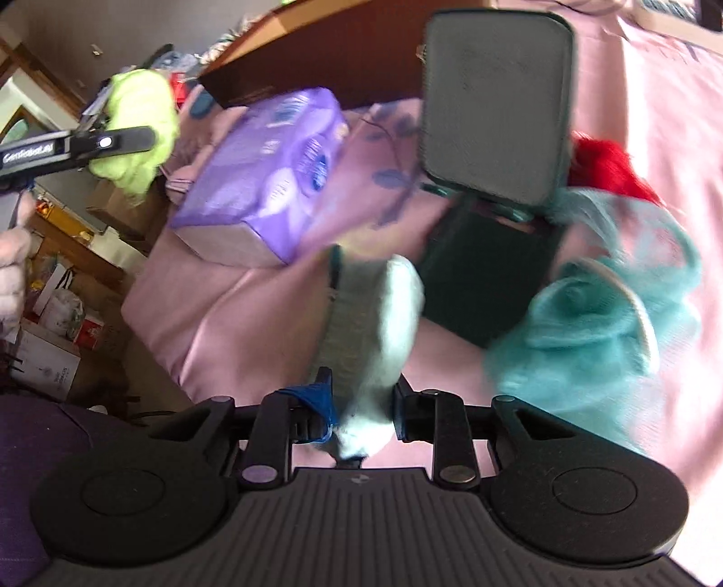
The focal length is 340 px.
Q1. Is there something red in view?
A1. Yes, there is a red item near the grey panel.

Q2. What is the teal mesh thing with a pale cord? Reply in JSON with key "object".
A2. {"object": "mesh bath puff"}

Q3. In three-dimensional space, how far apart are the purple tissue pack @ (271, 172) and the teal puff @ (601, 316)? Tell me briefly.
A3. I get 20.9 cm.

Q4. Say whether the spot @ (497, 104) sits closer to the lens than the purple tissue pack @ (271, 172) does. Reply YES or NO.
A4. YES.

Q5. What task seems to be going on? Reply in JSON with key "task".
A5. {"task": "gripping a pale, soft-looking item on a pink cloth"}

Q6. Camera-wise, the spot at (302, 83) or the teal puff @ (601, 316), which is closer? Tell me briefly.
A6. The teal puff @ (601, 316).

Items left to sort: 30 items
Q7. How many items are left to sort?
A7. 30 items

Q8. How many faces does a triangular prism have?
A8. Five faces

